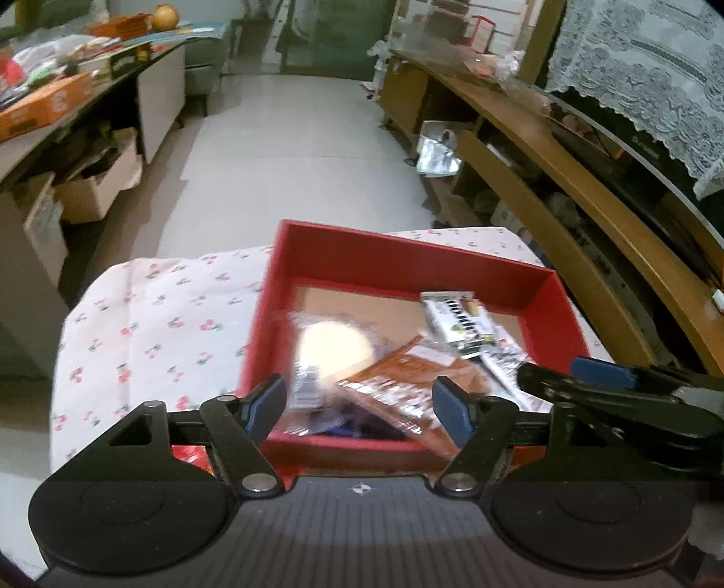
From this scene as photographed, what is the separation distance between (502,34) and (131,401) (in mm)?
1530

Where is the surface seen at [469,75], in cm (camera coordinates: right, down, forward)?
(32.9, -70.9, 83.1)

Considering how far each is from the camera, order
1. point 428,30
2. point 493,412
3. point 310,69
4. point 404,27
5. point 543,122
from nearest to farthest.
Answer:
point 493,412, point 543,122, point 428,30, point 404,27, point 310,69

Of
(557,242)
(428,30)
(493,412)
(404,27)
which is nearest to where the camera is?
(493,412)

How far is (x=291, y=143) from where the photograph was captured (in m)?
1.167

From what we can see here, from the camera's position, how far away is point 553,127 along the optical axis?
67.5 cm

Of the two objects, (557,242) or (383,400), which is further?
(557,242)

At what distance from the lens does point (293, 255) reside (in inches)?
12.12

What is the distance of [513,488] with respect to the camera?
5.4cm

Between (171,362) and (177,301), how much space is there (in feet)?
0.201

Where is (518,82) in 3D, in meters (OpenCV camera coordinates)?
(0.447, -0.638, 0.740)

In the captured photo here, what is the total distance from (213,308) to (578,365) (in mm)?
311

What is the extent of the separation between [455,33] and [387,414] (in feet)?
4.853

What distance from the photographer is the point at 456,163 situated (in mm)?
856

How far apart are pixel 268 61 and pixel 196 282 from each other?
2687 millimetres

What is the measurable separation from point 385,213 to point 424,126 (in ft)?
0.998

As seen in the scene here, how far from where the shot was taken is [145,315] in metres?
0.263

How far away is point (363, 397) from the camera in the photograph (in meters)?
0.194

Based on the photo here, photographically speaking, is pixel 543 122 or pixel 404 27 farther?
pixel 404 27

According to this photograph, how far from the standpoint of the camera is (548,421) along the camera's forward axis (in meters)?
0.085

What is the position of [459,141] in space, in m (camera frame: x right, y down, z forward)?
(0.234, -0.393, 0.721)

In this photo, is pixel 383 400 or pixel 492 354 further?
pixel 492 354

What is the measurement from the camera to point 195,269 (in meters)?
0.310
